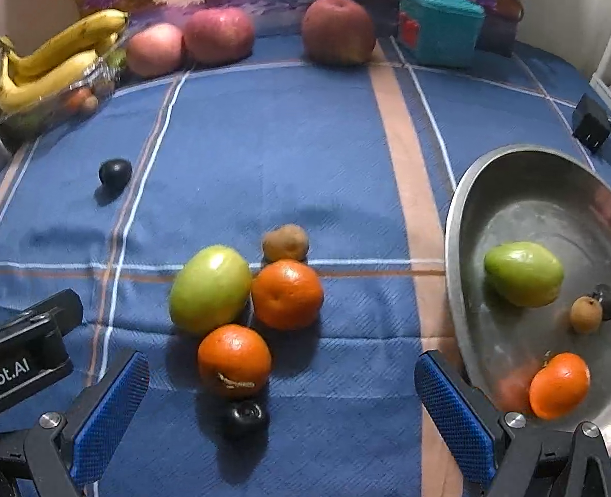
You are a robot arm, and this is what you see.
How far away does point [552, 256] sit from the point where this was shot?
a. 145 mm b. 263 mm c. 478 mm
a. 145 mm
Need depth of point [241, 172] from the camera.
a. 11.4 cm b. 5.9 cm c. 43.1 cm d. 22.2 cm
d. 22.2 cm
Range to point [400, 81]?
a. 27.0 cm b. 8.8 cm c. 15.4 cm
a. 27.0 cm
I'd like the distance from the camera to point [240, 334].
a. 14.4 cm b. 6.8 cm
a. 14.4 cm
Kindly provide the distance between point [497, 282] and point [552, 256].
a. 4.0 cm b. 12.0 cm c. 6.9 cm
a. 4.0 cm
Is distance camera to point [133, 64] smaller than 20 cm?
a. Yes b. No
b. No
